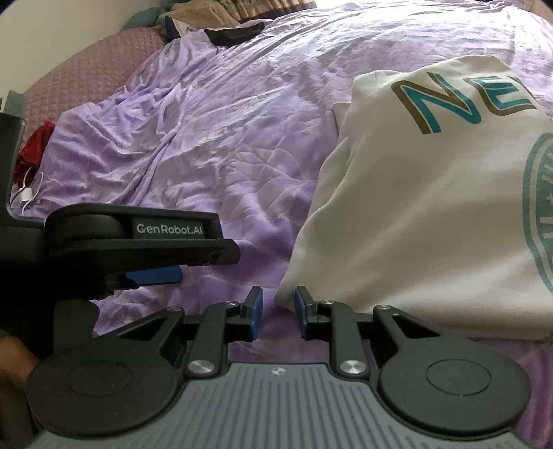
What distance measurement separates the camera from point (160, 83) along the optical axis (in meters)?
0.720

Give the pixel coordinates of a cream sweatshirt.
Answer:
(431, 193)

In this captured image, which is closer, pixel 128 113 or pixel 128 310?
pixel 128 310

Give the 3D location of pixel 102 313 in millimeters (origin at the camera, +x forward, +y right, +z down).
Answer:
(276, -241, 112)

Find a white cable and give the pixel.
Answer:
(25, 193)

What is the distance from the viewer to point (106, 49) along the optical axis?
812 millimetres

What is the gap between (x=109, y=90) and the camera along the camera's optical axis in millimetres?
789

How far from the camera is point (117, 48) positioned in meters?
0.855

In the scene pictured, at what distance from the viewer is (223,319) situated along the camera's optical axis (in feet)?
0.271

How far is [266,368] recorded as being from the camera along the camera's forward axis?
0.057 metres

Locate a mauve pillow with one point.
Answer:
[86, 65]

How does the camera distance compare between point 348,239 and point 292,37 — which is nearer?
point 348,239

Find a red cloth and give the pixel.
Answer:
(35, 148)

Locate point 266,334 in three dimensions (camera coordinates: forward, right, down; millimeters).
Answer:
(200, -10, 85)

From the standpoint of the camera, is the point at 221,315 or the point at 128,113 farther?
the point at 128,113

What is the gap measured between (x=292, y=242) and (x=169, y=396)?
0.695 feet

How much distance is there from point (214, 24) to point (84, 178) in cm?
150.9

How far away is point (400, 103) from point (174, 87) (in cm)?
76.2

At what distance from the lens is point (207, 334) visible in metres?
0.072

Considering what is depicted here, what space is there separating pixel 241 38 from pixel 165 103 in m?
0.623

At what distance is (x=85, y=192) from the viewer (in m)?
0.417
